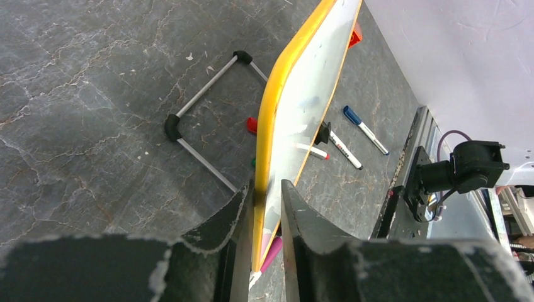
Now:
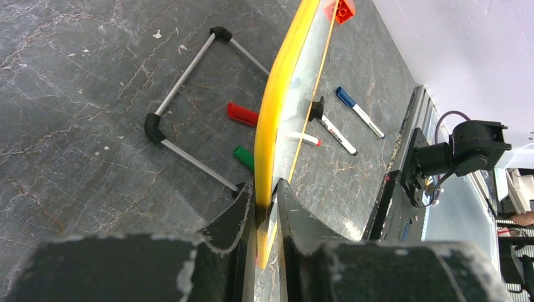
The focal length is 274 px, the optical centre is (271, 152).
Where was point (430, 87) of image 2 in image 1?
[433, 108]
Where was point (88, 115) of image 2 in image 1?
[133, 124]
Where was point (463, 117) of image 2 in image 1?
[463, 136]
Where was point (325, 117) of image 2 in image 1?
[333, 133]
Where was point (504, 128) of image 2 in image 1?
[501, 147]
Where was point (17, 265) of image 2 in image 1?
hidden
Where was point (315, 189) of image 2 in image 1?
[323, 199]
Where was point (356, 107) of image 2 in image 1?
[361, 124]
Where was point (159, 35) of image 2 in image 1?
[191, 57]
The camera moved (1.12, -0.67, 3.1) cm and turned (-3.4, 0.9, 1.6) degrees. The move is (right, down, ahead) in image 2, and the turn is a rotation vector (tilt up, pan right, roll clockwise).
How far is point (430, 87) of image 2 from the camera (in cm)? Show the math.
Match in image 1: (433, 108)
Lens distortion: small
Without the rotation = (433, 108) rotated by (3.4, -0.9, -1.6) degrees = (428, 87)
Shift in x = 428 - 430 = -2 px, too small to triangulate
Depth by eye ≈ 76.7 cm
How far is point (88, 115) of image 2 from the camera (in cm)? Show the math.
Match in image 1: (133, 124)
Lens distortion: small
Without the rotation = (133, 124) rotated by (3.4, -0.9, -1.6) degrees = (126, 111)
Shift in x = 126 - 88 = 38 px
Pixels from centre = 126 - 271 = -145 px
Depth = (focal length * move right - pixels from centre * move ahead) / shift = (274 * 1.12 - (-145) * 3.1) / 38 = (306.88 - (-449.5)) / 38 = 756.38 / 38 = 19.9 cm
